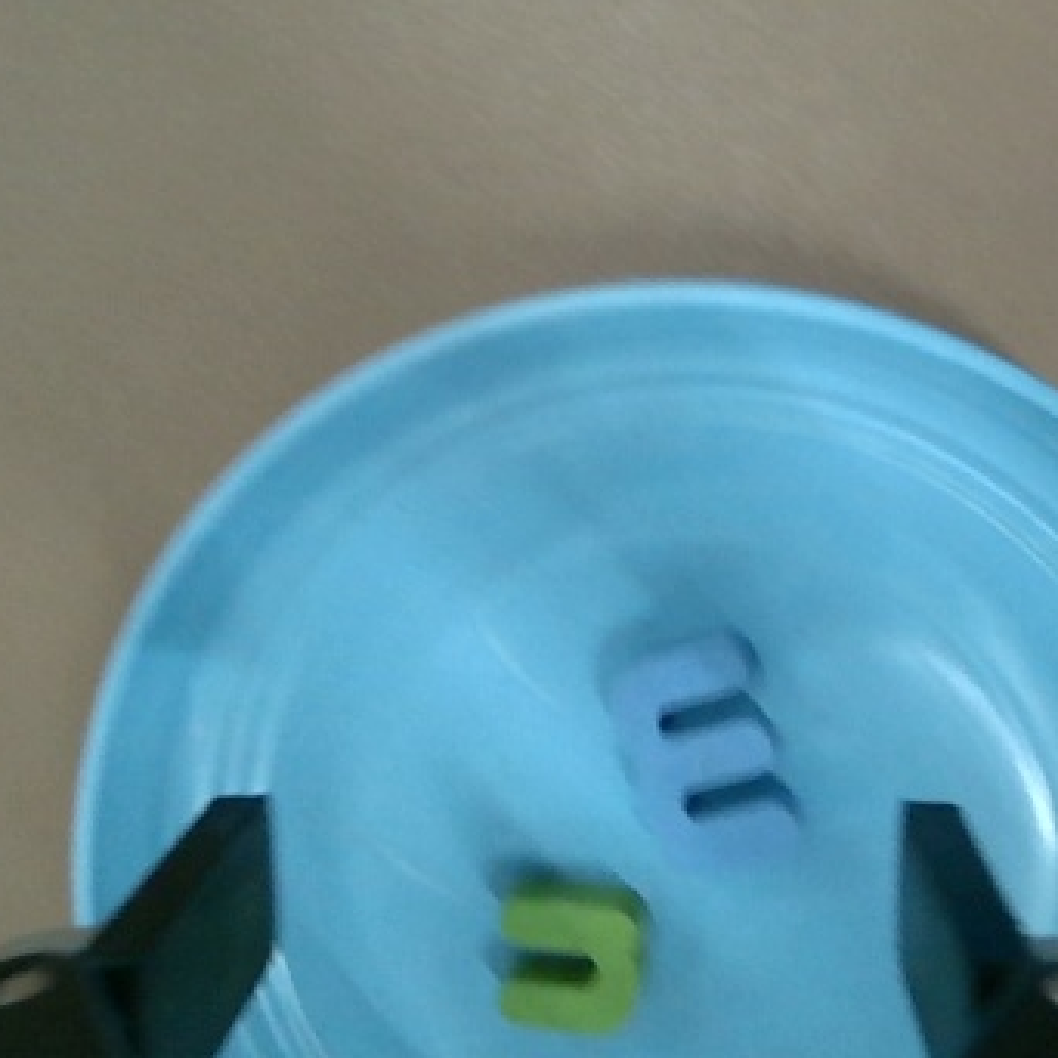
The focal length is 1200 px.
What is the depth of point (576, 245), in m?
0.201
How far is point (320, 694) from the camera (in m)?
0.205
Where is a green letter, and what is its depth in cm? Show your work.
Pixel: (573, 948)
Opposite edges: (573, 883), (573, 1034)
Apparent span = 1034 − 883 = 151 px
Real span ≈ 2.5 cm
Depth = focal length × real span / apparent span = 1200 × 2.5 / 151 = 19.9 cm
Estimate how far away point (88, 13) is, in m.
0.208
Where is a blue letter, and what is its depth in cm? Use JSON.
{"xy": [697, 744], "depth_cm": 19.2}
